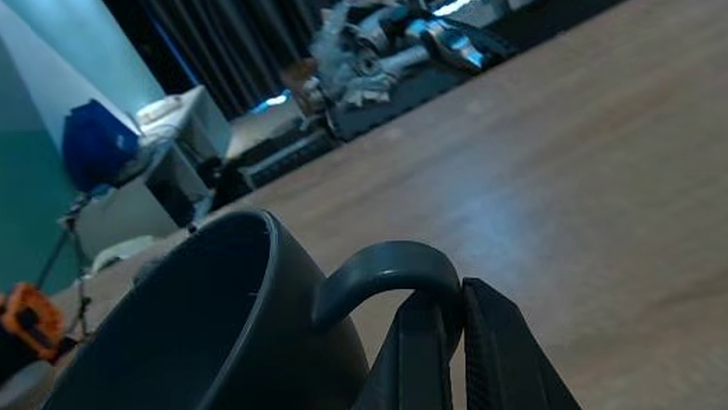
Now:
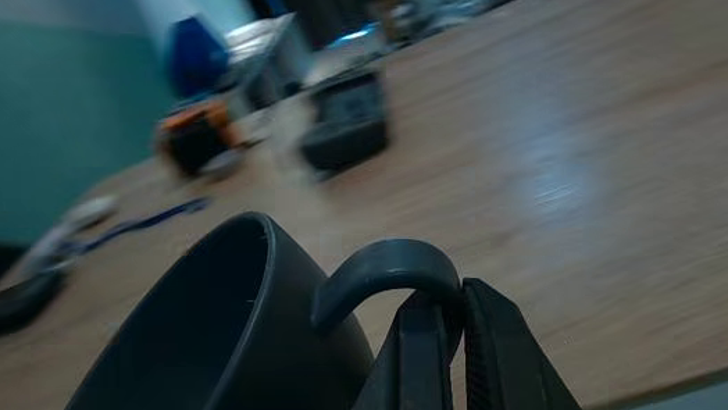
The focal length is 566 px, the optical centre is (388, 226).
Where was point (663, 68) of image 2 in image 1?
[581, 270]
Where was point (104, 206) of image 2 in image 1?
out of view
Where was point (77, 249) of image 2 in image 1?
out of view
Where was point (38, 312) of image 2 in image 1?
out of view
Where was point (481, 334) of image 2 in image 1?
on the gripper
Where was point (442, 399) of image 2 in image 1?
on the gripper
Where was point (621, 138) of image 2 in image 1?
out of view
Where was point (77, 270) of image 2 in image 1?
out of view
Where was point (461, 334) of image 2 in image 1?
on the gripper
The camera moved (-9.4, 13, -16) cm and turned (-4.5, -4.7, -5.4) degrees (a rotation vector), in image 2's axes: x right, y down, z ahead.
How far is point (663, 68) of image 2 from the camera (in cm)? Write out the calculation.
Same point in image 1: (581, 270)
Lens distortion: small
Corrected for the turn = (581, 270) rotated by (4.5, 4.7, 5.4) degrees = (630, 247)
Parallax in y = 247 - 68 = 179 px
Pixels from centre = 247 - 226 = 21 px
Depth = (focal length * move down - pixels from centre * move ahead) / parallax = (566 * 13 - 21 * (-16)) / 179 = (7358 - (-336)) / 179 = 7694 / 179 = 43.0 cm
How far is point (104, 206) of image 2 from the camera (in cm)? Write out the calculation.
Same point in image 1: out of view, so can't triangulate
Estimated depth: about 81.4 cm
